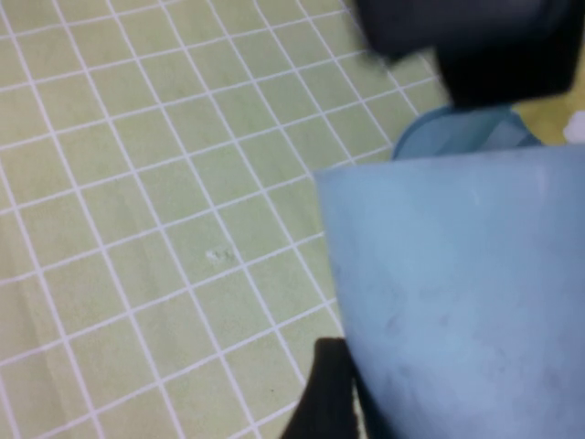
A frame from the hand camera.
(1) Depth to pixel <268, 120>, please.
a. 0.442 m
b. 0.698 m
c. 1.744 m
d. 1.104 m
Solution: a
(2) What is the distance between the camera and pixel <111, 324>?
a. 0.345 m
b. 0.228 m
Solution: a
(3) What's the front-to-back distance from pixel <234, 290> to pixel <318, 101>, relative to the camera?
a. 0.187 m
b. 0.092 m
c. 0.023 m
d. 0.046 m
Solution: b
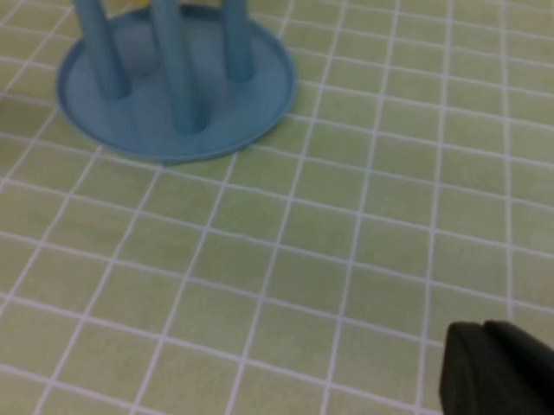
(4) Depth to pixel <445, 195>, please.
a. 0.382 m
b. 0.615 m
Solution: a
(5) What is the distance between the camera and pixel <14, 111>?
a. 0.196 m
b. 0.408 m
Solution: b
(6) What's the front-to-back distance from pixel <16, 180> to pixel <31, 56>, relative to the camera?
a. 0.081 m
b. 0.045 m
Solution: a
